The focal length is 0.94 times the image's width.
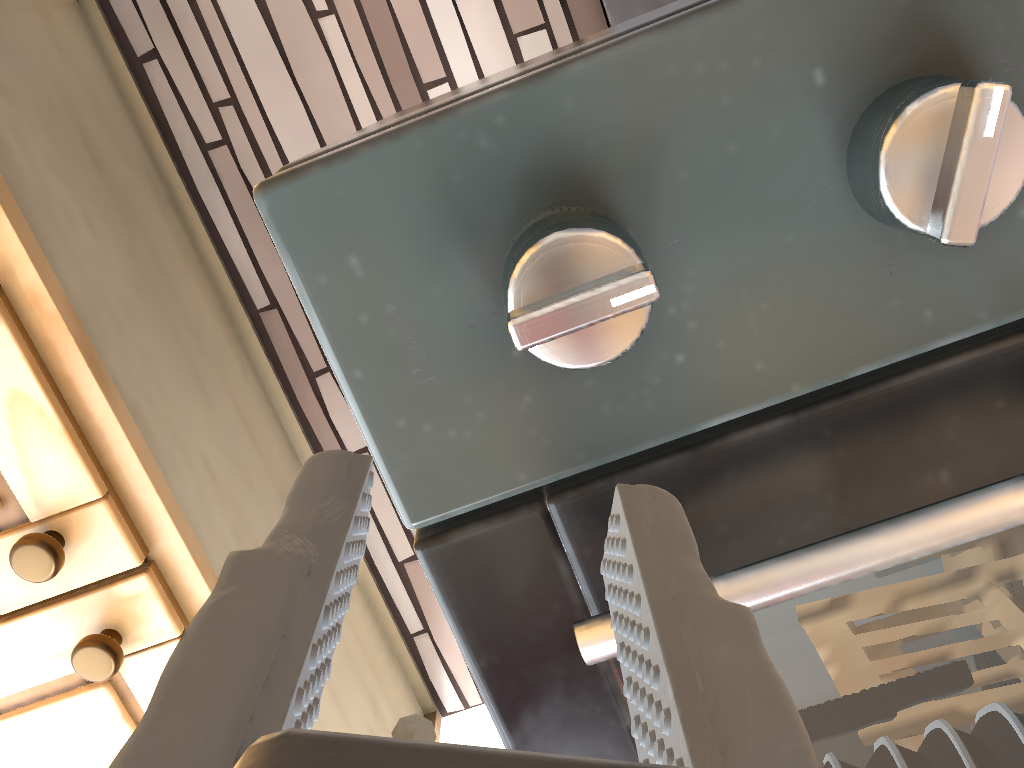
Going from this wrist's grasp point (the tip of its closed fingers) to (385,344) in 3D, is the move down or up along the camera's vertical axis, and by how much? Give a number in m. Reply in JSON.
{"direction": "up", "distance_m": 0.033}

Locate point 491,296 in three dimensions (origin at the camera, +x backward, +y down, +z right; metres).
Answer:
(-0.268, -0.024, -0.006)

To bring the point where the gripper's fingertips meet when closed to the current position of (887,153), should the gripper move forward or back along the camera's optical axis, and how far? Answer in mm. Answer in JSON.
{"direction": "forward", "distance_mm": 68}

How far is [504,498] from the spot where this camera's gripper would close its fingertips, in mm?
122

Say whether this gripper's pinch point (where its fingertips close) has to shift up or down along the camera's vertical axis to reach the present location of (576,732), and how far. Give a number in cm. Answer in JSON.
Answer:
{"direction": "down", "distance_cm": 9.1}

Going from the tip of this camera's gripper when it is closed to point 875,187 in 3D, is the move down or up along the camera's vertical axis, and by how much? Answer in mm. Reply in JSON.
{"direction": "up", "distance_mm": 71}

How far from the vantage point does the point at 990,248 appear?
0.264 m

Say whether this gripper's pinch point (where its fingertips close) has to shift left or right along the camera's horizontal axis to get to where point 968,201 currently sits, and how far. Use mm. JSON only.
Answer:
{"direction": "right", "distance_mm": 111}

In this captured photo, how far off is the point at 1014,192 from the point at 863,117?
4.1cm

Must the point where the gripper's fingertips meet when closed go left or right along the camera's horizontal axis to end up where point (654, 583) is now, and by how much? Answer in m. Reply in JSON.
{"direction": "right", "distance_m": 0.023}

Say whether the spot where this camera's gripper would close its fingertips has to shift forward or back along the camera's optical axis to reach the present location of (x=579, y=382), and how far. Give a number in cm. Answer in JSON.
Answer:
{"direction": "forward", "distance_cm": 10.8}

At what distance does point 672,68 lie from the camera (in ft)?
0.817

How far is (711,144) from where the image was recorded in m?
0.255

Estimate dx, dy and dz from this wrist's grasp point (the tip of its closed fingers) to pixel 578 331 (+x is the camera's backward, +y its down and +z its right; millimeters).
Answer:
(-81, -36, 21)

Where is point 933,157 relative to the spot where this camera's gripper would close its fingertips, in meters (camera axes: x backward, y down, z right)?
(-0.068, -0.077, 0.106)

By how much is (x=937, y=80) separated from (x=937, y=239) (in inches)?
1.56

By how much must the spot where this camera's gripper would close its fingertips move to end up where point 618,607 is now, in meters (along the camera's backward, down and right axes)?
(0.018, 0.012, 0.020)

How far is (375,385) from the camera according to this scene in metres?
0.275

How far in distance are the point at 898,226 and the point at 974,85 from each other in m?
0.038

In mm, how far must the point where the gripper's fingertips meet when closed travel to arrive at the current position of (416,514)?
125
